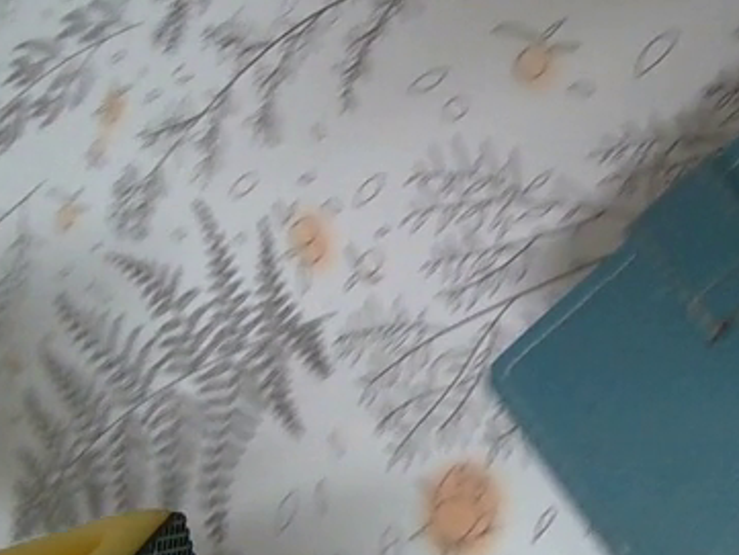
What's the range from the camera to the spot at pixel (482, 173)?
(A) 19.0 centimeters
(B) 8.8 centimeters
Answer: (A) 19.0 centimeters
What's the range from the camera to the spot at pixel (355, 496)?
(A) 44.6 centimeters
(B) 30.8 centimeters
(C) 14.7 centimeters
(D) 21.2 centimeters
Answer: (D) 21.2 centimeters
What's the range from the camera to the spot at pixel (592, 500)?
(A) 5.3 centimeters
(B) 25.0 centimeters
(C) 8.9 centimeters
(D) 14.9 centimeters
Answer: (D) 14.9 centimeters
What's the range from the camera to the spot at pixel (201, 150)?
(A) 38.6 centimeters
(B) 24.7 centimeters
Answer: (B) 24.7 centimeters
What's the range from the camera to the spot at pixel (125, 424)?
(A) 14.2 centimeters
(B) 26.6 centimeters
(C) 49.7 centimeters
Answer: (B) 26.6 centimeters
